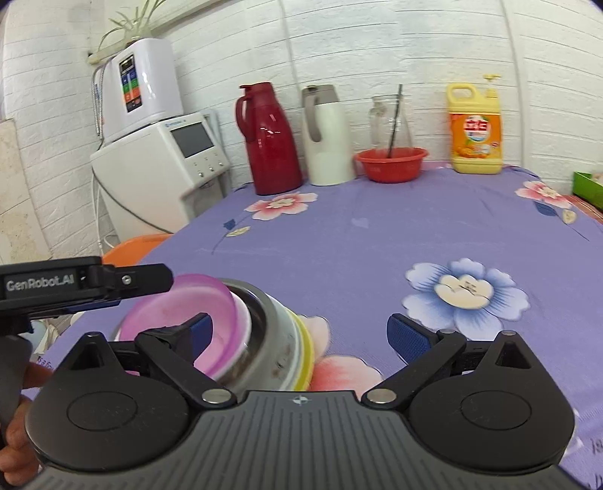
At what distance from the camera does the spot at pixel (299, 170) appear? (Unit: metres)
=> 0.746 metres
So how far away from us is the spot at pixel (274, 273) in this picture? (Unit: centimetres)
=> 36.6 centimetres
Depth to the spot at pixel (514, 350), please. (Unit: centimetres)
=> 6.6 centimetres
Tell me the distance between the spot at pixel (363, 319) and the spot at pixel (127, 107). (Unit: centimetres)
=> 87.5 centimetres
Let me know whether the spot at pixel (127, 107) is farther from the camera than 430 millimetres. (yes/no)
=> yes
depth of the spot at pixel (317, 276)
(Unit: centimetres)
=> 34.3 centimetres
